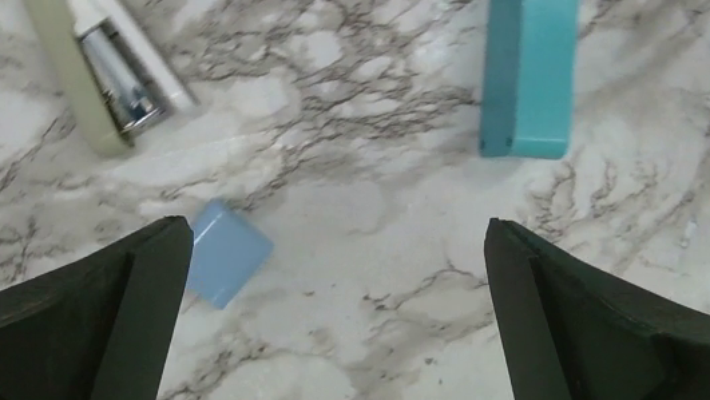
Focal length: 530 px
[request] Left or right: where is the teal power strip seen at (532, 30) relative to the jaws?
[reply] right
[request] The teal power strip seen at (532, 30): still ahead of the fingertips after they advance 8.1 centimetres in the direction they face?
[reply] yes
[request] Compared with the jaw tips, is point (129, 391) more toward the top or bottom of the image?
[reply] bottom
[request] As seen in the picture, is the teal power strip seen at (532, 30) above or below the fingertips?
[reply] above
